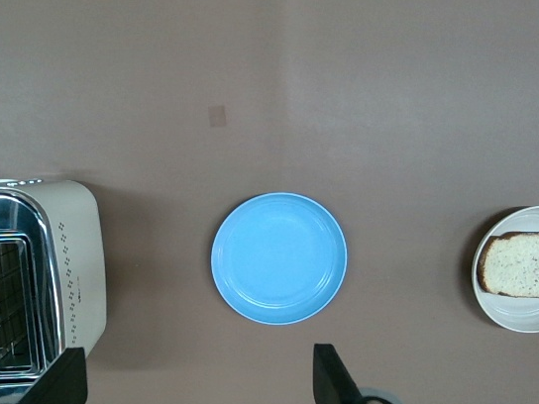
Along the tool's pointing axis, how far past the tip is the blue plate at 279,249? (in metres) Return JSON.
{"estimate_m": 0.407}

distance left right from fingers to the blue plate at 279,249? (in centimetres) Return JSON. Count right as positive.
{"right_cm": 8.8}

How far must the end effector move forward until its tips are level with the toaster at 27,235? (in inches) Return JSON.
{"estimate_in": 8.7}

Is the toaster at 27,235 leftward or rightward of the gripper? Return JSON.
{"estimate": "left"}

